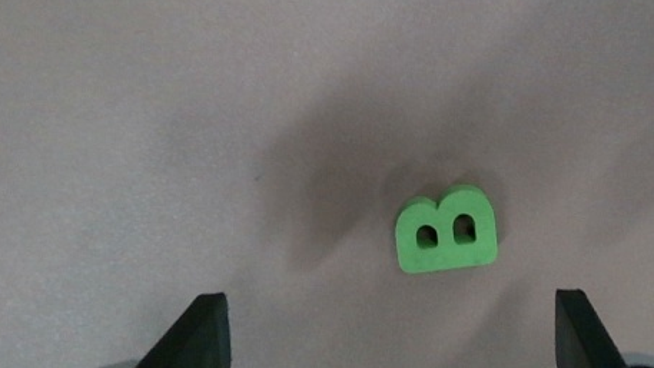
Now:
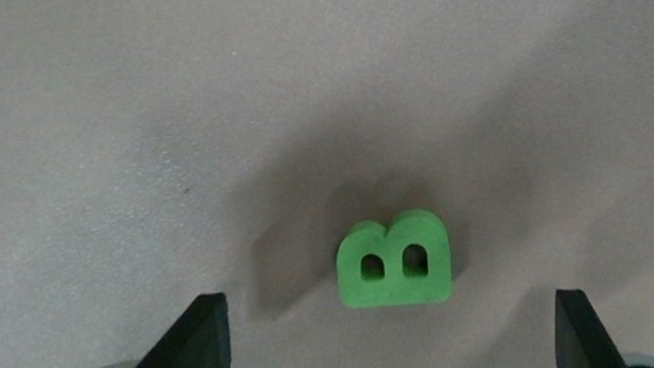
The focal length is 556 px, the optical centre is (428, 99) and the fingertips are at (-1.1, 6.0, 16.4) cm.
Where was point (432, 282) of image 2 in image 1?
[480, 247]
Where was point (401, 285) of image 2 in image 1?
[453, 251]
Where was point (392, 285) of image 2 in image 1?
[445, 252]
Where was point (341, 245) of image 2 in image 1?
[398, 219]
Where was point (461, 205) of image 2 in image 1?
[492, 175]
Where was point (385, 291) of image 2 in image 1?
[439, 257]
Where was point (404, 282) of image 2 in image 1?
[455, 248]
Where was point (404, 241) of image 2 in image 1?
[453, 212]
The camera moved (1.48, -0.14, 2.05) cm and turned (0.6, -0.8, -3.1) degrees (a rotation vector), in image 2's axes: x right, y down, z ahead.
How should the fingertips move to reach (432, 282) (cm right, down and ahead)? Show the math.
In image 1: (480, 247)
Lens distortion: small
With the camera's turn undone = (480, 247) rotated by (-0.6, 0.8, 3.1) degrees = (480, 256)
Parallax in x = 480 − 432 = 48 px
Pixels from centre = 480 − 428 = 52 px
Depth = (focal length × move right − pixels from centre × move ahead) ÷ parallax = (556 × 1.48 − 52 × 2.05) ÷ 48 = (822.88 − 106.6) ÷ 48 = 716.28 ÷ 48 = 14.9 cm
Right of the camera = (x − centre x) × depth ÷ focal length = (432 − 428) × 14.9 ÷ 556 = 0.1 cm
Down from the camera = (y − centre y) × depth ÷ focal length = (282 − 99) × 14.9 ÷ 556 = 4.9 cm
Offset = (right, down, depth) − fingertips = (0.1, 4.9, 14.9) − (-1.1, 6.0, 16.4) = (1.2, -1.1, -1.5) cm
Is that point where the fingertips would close? maybe
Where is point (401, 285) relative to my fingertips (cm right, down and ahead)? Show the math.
In image 1: (453, 251)
Lens distortion: small
With the camera's turn undone = (453, 251) rotated by (-0.6, 0.8, 3.1) degrees = (452, 259)
Parallax in x = 452 − 401 = 51 px
Pixels from centre = 452 − 428 = 24 px
Depth = (focal length × move right − pixels from centre × move ahead) ÷ parallax = (556 × 1.48 − 24 × 2.05) ÷ 51 = (822.88 − 49.2) ÷ 51 = 773.68 ÷ 51 = 15.2 cm
Right of the camera = (x − centre x) × depth ÷ focal length = (401 − 428) × 15.2 ÷ 556 = -0.7 cm
Down from the camera = (y − centre y) × depth ÷ focal length = (285 − 99) × 15.2 ÷ 556 = 5.1 cm
Offset = (right, down, depth) − fingertips = (-0.7, 5.1, 15.2) − (-1.1, 6.0, 16.4) = (0.4, -0.9, -1.2) cm
Is that point where the fingertips would close? yes
